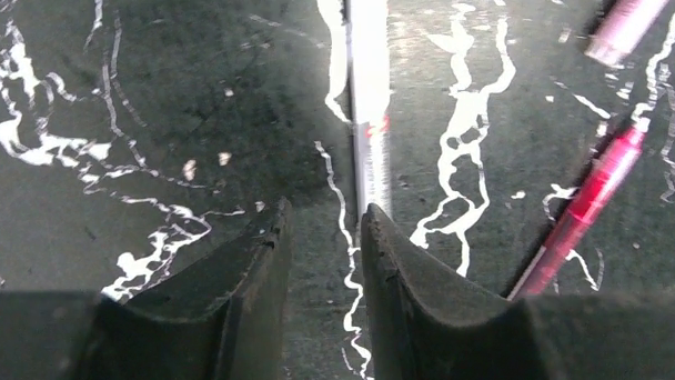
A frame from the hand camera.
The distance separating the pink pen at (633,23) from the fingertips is 11.3 cm.
